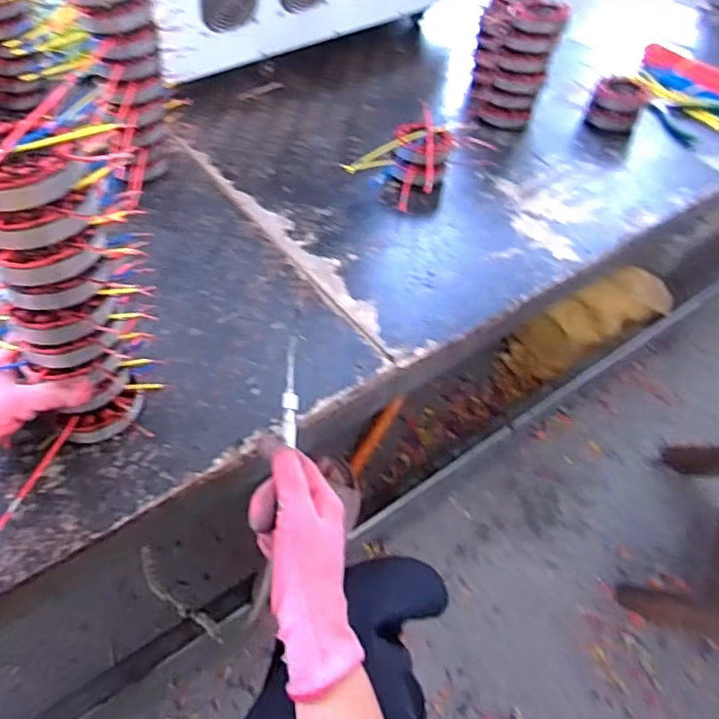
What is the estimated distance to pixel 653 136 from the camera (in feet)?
3.30

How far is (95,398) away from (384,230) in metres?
0.44

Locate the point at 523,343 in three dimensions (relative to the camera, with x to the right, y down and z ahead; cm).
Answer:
(31.9, -5.5, 131.0)

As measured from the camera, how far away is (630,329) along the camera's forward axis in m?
1.26

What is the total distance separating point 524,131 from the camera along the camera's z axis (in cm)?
98.3

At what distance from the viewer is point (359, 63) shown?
110.4 cm

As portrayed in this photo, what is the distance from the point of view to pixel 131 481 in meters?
0.53

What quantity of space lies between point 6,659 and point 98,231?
0.80 m

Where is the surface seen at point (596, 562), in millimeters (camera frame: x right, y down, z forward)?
(358, 298, 1120)

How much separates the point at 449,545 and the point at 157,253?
2.316ft

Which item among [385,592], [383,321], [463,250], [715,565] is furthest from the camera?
[715,565]

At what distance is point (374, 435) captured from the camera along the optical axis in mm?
1181

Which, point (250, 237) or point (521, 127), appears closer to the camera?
point (250, 237)

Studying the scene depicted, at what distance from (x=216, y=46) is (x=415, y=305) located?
57.2 cm

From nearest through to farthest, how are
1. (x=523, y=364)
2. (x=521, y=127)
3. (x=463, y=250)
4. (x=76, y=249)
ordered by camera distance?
(x=76, y=249) < (x=463, y=250) < (x=521, y=127) < (x=523, y=364)

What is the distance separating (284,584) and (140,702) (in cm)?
64.5

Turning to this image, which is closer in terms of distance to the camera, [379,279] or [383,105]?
[379,279]

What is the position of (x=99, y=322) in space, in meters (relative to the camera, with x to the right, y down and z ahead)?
(-0.205, -0.031, 0.443)

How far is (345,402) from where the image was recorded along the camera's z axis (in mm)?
610

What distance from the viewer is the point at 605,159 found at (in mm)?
959

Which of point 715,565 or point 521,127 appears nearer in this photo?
point 521,127

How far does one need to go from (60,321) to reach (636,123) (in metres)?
0.94

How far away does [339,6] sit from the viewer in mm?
1009
